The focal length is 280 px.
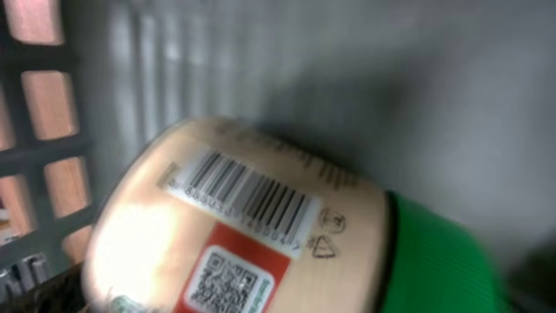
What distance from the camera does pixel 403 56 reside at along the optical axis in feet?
0.286

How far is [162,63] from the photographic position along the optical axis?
11.3cm

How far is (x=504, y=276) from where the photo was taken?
9.9 cm

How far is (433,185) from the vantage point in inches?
3.80

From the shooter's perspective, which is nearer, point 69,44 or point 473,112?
point 473,112

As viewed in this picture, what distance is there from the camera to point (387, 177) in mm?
101

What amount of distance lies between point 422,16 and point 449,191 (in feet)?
0.186

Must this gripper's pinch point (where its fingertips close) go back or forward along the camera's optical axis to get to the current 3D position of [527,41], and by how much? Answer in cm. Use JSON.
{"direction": "back", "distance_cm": 1.9}

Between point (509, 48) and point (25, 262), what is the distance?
0.182 metres

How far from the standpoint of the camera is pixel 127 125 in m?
0.127

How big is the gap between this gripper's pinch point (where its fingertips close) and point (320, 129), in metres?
0.047

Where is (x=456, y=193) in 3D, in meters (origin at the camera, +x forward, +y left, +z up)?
(0.095, -0.060, -0.012)

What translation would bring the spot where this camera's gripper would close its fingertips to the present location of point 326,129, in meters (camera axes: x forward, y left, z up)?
(0.008, -0.018, 0.044)

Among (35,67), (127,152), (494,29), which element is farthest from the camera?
(127,152)

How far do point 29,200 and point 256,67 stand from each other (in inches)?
3.93

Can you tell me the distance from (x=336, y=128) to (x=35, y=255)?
0.423 ft

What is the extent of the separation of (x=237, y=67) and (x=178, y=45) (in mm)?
26

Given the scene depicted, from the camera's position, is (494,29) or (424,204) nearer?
(494,29)

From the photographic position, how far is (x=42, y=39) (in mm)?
99

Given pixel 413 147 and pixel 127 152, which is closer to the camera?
pixel 413 147

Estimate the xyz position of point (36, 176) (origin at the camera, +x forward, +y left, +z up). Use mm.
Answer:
(106, 93, -7)

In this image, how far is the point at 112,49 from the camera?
0.115 m

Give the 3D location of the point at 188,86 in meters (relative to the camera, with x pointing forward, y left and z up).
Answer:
(0.113, 0.037, 0.028)

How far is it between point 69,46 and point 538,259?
0.606ft

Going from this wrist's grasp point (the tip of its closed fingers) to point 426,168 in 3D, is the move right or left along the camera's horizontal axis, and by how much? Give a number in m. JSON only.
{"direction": "right", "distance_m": 0.051}

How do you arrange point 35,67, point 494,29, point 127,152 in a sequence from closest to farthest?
1. point 494,29
2. point 35,67
3. point 127,152

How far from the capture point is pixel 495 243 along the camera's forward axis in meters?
0.096
